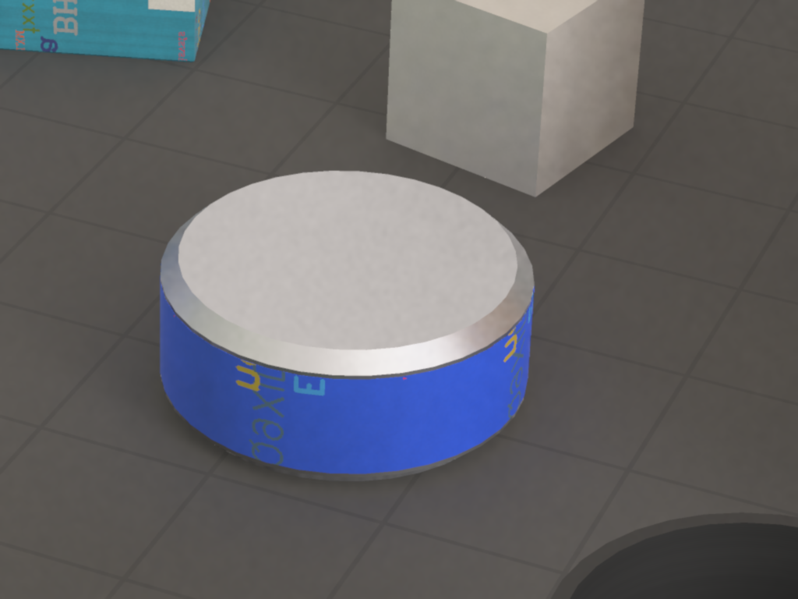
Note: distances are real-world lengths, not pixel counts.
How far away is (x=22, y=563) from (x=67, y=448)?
4.3 centimetres

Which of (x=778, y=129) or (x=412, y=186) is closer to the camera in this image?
(x=412, y=186)

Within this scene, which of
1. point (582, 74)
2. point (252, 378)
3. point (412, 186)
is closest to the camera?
point (252, 378)

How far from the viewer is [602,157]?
2.746 ft

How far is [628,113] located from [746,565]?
29.2cm

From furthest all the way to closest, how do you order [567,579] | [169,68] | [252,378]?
[169,68] > [252,378] > [567,579]

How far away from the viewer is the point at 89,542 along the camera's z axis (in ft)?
2.256

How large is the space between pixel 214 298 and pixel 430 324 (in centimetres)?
4.8

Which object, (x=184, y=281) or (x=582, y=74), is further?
(x=582, y=74)

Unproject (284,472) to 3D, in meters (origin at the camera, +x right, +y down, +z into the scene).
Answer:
(-0.026, 0.038, 0.710)

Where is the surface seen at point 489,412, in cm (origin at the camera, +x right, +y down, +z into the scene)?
(2.0, 2.5, 71.4)

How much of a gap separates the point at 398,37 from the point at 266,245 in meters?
0.115

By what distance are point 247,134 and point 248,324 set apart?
0.150 metres

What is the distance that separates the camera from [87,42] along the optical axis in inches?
34.25

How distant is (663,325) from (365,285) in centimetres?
9.1

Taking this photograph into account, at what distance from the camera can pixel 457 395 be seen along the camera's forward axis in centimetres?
70.3

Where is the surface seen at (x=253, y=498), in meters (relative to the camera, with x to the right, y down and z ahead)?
(-0.032, 0.044, 0.703)

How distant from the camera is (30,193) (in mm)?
810

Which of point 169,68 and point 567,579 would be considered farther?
point 169,68

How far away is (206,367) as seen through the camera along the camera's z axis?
2.312 feet

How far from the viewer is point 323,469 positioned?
70.4 cm

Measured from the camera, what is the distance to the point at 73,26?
868 millimetres

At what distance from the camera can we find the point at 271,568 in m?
0.682
